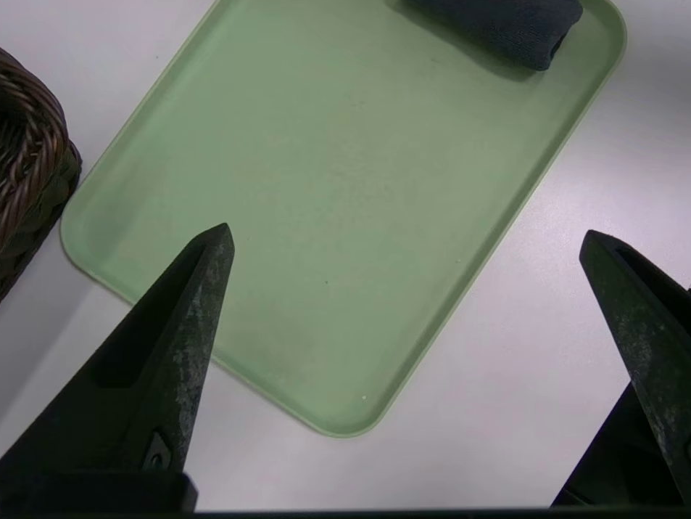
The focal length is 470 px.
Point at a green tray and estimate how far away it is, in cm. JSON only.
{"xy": [333, 129], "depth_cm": 34.9}
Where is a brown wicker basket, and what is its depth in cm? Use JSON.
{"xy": [11, 182], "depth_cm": 24.4}
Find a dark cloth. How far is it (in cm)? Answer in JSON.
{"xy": [520, 24], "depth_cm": 31.7}
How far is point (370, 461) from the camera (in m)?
0.339
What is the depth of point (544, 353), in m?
0.345
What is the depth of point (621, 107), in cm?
35.6
